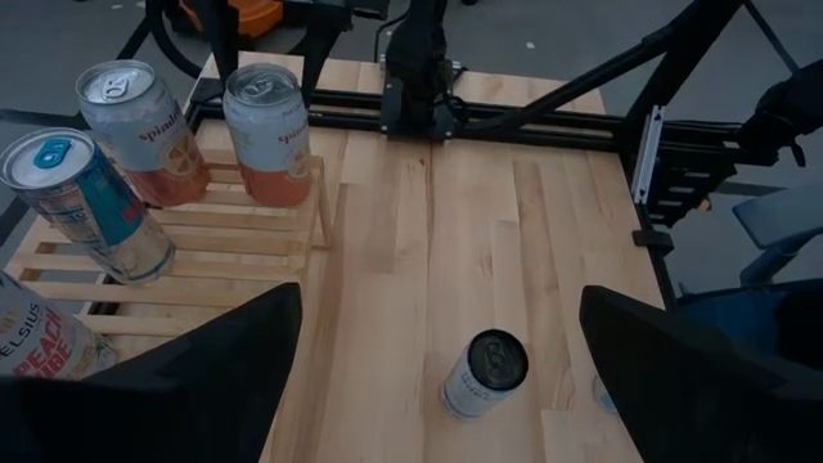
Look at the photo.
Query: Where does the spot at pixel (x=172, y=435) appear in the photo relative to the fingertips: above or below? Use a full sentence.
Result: The spot at pixel (x=172, y=435) appears below the fingertips in the photo.
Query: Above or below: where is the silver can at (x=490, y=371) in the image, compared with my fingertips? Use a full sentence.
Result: In the image, the silver can at (x=490, y=371) is below the fingertips.
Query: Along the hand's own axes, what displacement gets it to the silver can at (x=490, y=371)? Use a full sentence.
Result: Move 0.054 m to the right, 0.175 m down and 0.198 m forward.
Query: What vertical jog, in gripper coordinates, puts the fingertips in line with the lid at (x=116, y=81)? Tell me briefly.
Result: Go 0.058 m up.
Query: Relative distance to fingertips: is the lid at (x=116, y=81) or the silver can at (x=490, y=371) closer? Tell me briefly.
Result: the silver can
